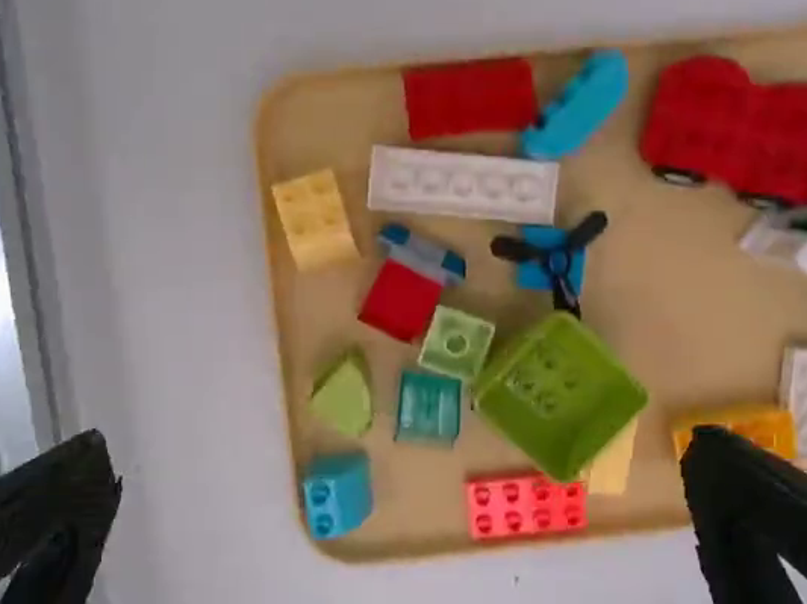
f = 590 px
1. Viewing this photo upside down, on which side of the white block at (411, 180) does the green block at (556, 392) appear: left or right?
left
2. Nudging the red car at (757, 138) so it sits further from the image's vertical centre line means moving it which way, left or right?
right
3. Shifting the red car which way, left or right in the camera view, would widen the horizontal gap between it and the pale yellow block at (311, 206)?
right
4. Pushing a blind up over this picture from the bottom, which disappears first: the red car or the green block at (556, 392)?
the green block
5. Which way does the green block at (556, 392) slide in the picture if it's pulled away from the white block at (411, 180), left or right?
right
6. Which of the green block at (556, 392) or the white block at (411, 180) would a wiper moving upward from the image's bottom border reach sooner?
the green block
